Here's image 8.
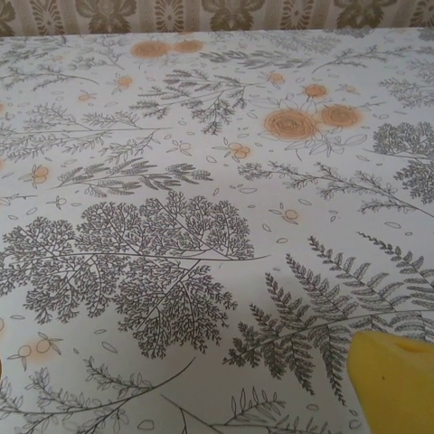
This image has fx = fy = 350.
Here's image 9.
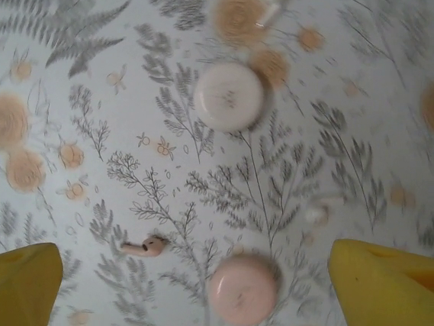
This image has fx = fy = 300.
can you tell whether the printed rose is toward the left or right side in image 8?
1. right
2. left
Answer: 1. right
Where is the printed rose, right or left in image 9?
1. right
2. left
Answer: 2. left
